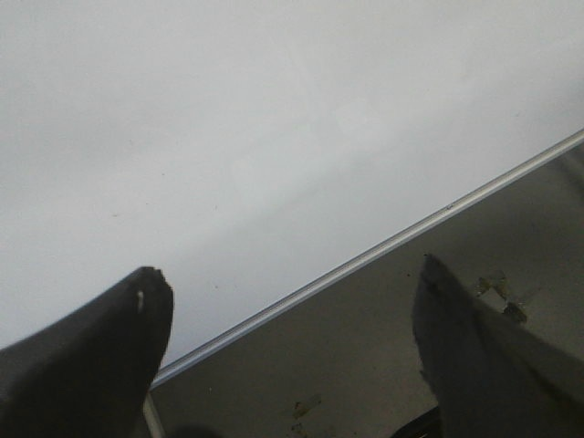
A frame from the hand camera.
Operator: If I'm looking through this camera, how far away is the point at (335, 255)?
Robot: Roughly 446 mm.
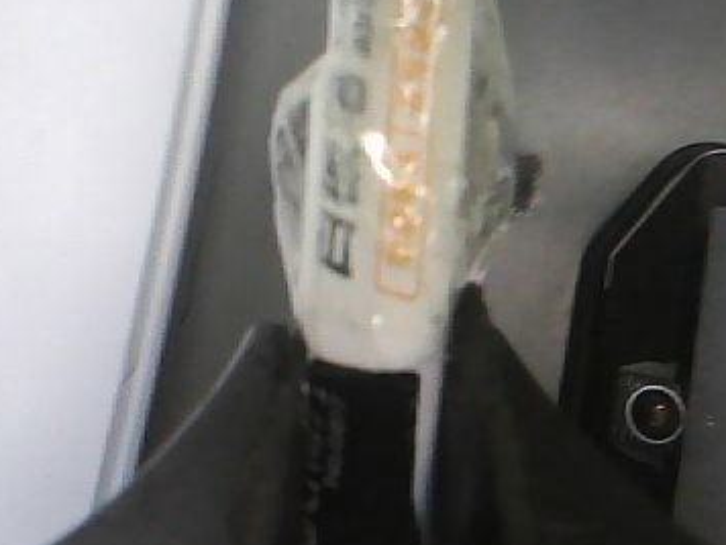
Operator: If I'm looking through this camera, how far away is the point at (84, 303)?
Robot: Roughly 405 mm.
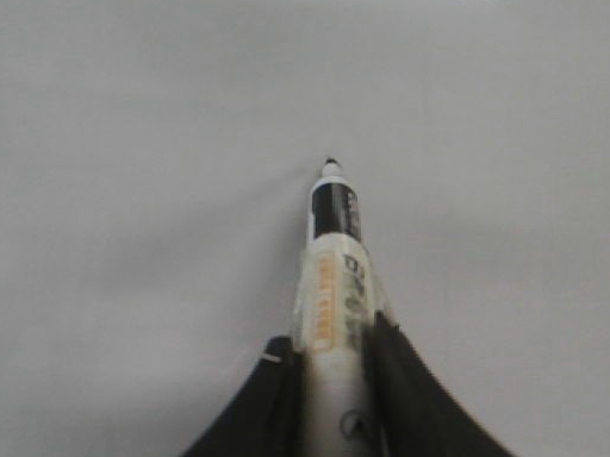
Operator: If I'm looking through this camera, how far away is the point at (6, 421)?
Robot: Roughly 254 mm.
